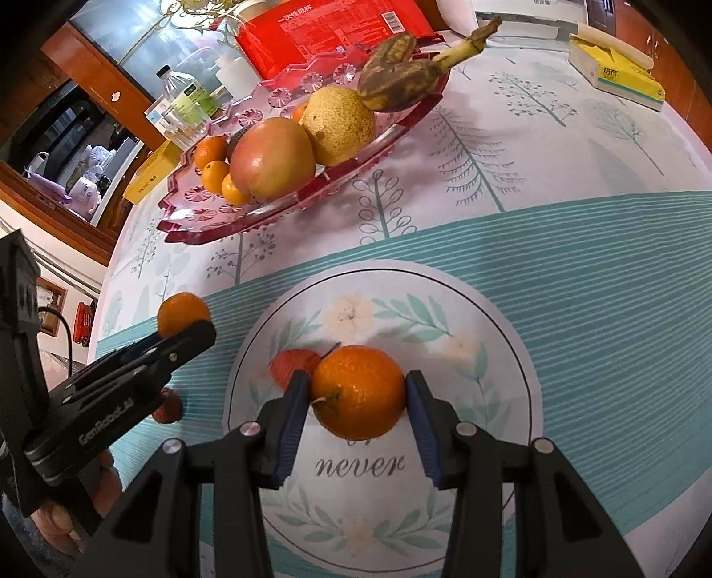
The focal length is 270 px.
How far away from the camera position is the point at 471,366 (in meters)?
0.13

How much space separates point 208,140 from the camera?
20.5 centimetres

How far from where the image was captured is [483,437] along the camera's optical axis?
71mm

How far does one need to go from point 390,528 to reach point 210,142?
0.34m

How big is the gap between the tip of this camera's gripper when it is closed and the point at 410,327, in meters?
0.04

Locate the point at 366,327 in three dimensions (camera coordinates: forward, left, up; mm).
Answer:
(159, -5, -13)

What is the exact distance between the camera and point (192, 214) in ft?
0.63

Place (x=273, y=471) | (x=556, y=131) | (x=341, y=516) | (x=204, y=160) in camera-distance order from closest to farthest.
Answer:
1. (x=273, y=471)
2. (x=341, y=516)
3. (x=556, y=131)
4. (x=204, y=160)

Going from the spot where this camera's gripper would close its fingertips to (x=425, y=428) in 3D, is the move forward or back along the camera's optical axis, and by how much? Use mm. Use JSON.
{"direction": "back", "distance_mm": 44}

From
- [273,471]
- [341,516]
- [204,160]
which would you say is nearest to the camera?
[273,471]

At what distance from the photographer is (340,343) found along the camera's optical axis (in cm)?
16.2

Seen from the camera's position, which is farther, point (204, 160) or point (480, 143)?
point (204, 160)

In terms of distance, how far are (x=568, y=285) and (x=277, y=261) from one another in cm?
20.3

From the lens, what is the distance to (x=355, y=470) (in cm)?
13.2

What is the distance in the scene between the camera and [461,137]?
0.19 m

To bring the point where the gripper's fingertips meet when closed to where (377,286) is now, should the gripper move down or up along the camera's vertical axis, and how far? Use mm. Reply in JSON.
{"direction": "up", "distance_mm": 48}

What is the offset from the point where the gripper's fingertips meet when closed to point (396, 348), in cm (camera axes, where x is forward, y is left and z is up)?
(2.0, -2.1, 1.3)

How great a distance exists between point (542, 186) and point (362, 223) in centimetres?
13.7

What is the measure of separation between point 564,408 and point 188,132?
63.3 centimetres

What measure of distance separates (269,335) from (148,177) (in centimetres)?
54.5

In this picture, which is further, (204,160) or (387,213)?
(204,160)

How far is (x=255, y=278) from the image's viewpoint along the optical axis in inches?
8.10

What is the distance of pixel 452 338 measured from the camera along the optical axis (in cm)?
14.0

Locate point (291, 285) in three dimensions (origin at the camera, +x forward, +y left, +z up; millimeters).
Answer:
(190, 47, 15)

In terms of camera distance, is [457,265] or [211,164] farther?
[211,164]

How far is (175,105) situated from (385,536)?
0.70m

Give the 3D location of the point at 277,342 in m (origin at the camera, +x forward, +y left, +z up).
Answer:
(0.178, 0.054, -0.025)
